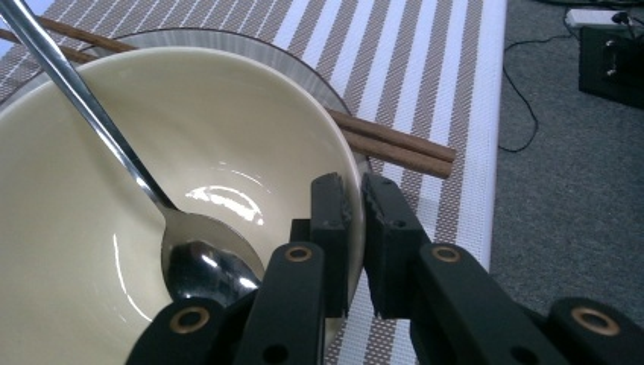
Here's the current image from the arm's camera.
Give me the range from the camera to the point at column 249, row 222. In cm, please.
14.9
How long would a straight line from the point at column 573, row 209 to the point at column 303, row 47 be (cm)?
99.3
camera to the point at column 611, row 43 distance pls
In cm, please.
112.6
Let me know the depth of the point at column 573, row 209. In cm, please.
89.9
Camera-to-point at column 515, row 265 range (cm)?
82.7
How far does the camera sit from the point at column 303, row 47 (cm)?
22.0
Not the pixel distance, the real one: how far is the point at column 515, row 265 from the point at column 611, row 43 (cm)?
90.3
